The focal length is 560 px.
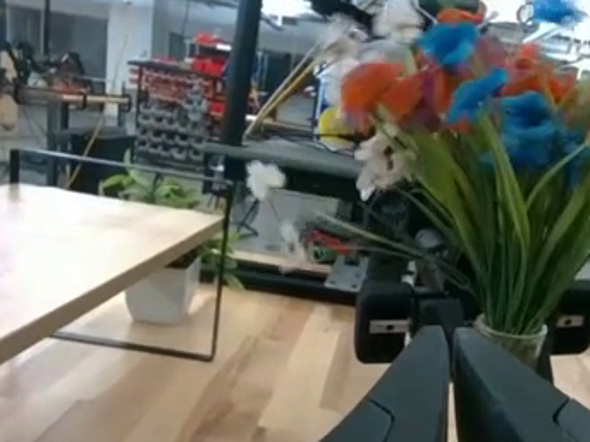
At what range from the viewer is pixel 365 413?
0.222ft

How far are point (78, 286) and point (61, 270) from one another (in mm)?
33

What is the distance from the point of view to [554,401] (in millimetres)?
67

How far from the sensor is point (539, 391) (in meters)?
0.071

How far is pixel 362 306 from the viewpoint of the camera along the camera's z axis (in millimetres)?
386

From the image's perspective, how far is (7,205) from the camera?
57.5 cm

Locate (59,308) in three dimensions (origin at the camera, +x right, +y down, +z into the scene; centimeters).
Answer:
(-13.2, 5.1, 34.5)

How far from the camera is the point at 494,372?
7.8 centimetres

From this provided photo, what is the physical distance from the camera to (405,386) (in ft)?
0.248

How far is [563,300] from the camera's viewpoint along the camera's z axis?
1.267 ft

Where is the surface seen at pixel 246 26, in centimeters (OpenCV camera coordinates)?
(-8.1, -35.5, 107.9)

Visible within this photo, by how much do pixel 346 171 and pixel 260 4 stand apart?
38.2 cm

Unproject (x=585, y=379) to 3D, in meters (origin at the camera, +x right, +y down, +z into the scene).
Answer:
(0.385, 0.210, 0.674)

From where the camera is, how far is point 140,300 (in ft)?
2.351
